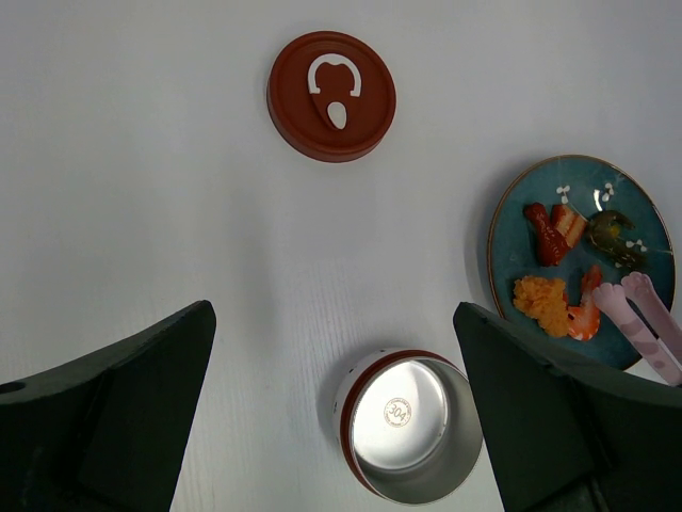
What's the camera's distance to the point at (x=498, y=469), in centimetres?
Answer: 11.3 centimetres
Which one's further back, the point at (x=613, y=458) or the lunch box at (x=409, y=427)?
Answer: the lunch box at (x=409, y=427)
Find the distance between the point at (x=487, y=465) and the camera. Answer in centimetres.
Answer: 38.1 centimetres
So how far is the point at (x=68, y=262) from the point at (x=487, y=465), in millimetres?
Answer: 396 millimetres
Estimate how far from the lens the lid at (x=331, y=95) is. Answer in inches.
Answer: 14.2 inches
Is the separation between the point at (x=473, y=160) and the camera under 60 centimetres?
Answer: yes
